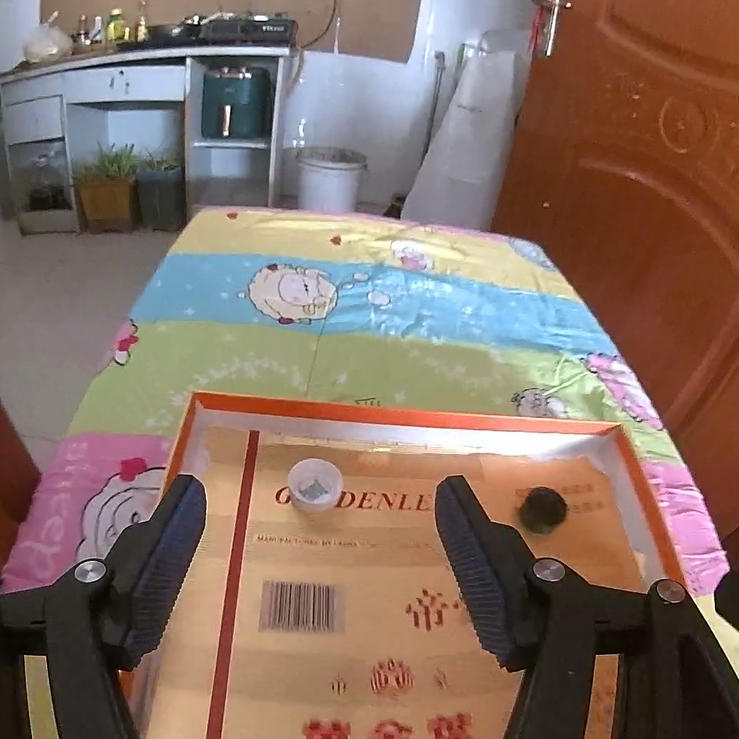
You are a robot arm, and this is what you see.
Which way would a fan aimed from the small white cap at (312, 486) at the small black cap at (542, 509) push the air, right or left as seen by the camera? Right.
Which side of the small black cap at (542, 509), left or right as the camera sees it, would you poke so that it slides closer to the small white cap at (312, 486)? Right.
